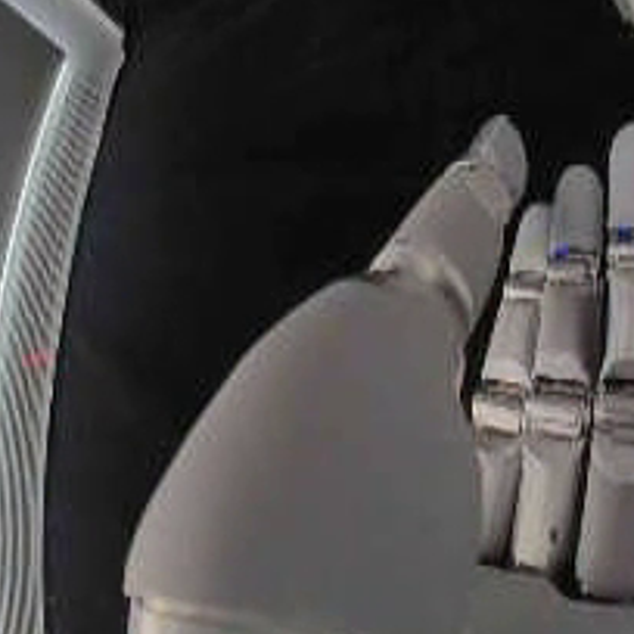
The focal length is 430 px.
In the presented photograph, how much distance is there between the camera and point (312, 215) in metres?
0.821

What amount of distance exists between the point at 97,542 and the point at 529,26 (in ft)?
4.310

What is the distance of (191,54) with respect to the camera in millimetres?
1283

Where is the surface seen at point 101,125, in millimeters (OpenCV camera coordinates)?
(-833, -556, 1474)

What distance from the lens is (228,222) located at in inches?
37.28

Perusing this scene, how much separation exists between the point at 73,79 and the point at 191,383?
46.19 inches

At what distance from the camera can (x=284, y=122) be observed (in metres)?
0.942

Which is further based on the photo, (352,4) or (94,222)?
(94,222)

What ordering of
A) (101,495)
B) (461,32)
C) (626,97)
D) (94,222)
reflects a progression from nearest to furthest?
(626,97), (461,32), (101,495), (94,222)

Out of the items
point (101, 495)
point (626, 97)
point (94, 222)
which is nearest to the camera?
point (626, 97)

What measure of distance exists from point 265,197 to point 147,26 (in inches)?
46.84

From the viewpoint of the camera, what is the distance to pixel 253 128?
0.994m

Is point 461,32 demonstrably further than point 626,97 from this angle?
Yes

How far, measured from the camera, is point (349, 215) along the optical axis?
77.5cm

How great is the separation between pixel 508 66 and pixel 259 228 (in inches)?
21.79

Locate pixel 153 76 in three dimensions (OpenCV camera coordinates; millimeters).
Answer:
(-599, -659, 1385)

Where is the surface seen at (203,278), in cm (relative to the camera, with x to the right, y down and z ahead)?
(-25.3, -6.8, 94.4)

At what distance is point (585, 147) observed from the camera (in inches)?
21.75

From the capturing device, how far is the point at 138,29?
1.643m

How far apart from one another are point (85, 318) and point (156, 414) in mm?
450

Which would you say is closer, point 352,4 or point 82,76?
point 352,4

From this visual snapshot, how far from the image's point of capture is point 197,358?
0.894 meters

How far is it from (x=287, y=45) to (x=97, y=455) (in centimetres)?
94.7
